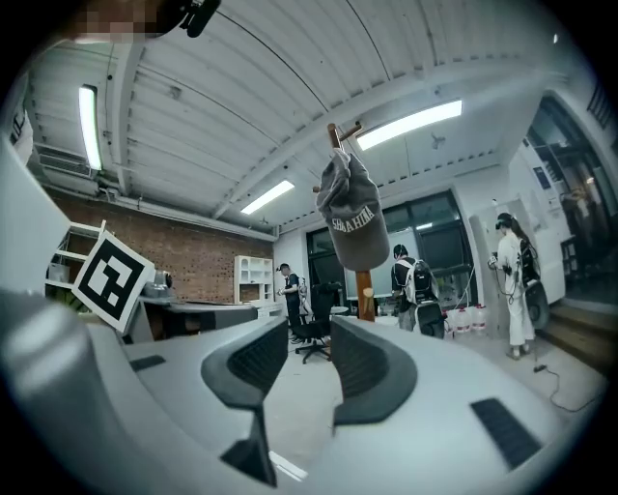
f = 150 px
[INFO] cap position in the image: (x=352, y=227)
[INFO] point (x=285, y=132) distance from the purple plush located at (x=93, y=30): No purple plush in view.
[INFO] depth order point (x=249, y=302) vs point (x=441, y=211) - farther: Point (x=249, y=302).
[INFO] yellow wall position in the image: Yellow wall not found.
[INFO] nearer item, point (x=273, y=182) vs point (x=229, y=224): Point (x=273, y=182).
